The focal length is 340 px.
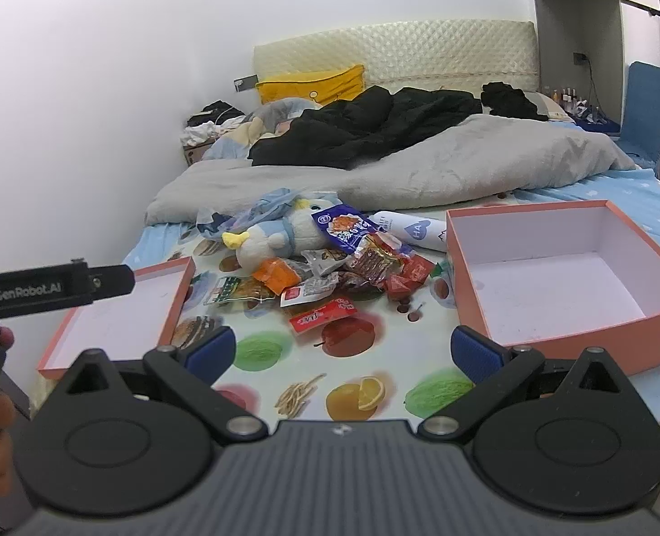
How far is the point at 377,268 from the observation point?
569mm

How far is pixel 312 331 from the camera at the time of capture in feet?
1.710

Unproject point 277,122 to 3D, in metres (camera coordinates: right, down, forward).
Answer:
(-0.258, -0.697, 1.499)

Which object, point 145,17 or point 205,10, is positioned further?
point 205,10

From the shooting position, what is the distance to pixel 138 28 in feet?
4.082

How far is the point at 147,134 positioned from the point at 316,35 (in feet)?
3.717

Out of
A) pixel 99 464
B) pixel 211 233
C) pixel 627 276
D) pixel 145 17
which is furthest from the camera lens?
pixel 145 17

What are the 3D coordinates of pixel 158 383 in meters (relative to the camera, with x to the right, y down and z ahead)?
(-0.044, 0.030, 0.075)

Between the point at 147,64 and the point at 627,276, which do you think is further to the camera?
the point at 147,64

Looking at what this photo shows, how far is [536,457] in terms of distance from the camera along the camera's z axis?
0.141 ft

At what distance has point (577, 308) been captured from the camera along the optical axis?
1.389ft

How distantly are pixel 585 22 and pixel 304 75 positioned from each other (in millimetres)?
1881

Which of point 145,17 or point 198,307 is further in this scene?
point 145,17

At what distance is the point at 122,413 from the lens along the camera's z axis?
0.054 m

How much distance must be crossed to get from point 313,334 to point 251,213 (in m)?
0.302

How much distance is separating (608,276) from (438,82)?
5.536 feet

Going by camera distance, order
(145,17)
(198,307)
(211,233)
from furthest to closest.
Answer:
1. (145,17)
2. (211,233)
3. (198,307)

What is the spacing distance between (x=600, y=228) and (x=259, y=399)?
25.77 inches

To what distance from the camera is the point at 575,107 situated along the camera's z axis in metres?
1.509

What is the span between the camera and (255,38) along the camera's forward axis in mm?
1750

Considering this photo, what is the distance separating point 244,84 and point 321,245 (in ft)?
6.043

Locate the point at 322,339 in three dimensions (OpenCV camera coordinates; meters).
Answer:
(-0.011, 0.108, 0.503)

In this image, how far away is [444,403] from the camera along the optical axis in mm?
371
